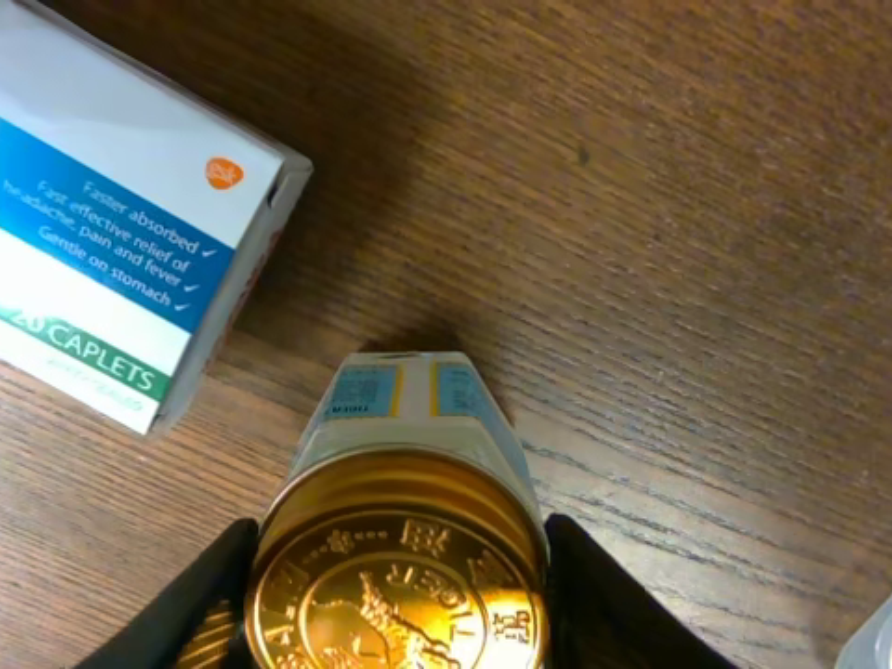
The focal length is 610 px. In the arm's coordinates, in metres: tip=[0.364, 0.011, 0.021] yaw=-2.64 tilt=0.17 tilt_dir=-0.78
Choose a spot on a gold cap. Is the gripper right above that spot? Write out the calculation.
Gold cap: pixel (396, 584)
Where the gripper would land: (403, 549)
Error right in the image ≈ 0.000 m
Error up in the image ≈ 0.009 m (as if seen from straight overhead; perspective puts the point's pixel below the landing spot)
Image right, in the arm's axes = (cos(yaw), sin(yaw)) = (cos(-2.64), sin(-2.64)) = (-0.877, -0.481)
Image up, in the arm's axes = (-sin(yaw), cos(yaw)) = (0.481, -0.877)
Move = error right * image right + error up * image up = 0.000 * (-0.877, -0.481) + 0.009 * (0.481, -0.877) = (0.004, -0.008) m
Goal = tip + move = (0.364, 0.011) + (0.004, -0.008) = (0.368, 0.003) m
Length of the move = sqrt(0.004^2 + (-0.008)^2) = 0.009 m
Lined up (within 0.02 m)? 0.009 < 0.02, so yes
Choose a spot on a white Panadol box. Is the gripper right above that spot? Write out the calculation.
White Panadol box: pixel (45, 197)
Where the gripper would land: (403, 549)
Error right in the image ≈ -0.050 m
Error up in the image ≈ 0.054 m
Image right, in the arm's axes = (cos(yaw), sin(yaw)) = (cos(-2.64), sin(-2.64)) = (-0.877, -0.481)
Image up, in the arm's axes = (-sin(yaw), cos(yaw)) = (0.481, -0.877)
Move = error right * image right + error up * image up = -0.050 * (-0.877, -0.481) + 0.054 * (0.481, -0.877) = (0.070, -0.023) m
Goal = tip + move = (0.364, 0.011) + (0.070, -0.023) = (0.434, -0.012) m
Length of the move = sqrt(0.070^2 + (-0.023)^2) = 0.074 m
Lined up (within 0.02 m)? 0.074 >= 0.02, so no
